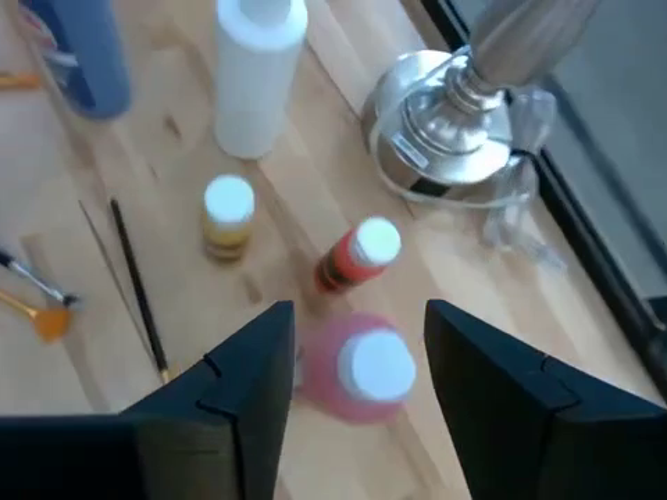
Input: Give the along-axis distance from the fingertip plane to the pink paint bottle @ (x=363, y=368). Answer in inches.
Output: The pink paint bottle @ (x=363, y=368) is 2 inches ahead.
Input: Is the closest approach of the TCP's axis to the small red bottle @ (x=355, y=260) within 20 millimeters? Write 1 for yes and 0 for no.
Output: 0
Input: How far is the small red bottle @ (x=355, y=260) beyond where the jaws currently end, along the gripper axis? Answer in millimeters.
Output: Roughly 154 millimeters.
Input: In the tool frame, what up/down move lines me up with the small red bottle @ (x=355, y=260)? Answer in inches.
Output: The gripper's vertical error to the small red bottle @ (x=355, y=260), expressed in its own frame, is 2 inches down.
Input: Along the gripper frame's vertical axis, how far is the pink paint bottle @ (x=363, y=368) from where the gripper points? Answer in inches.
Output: For the arm to point straight at the pink paint bottle @ (x=363, y=368), its up/down shift in the gripper frame is 2 inches down.
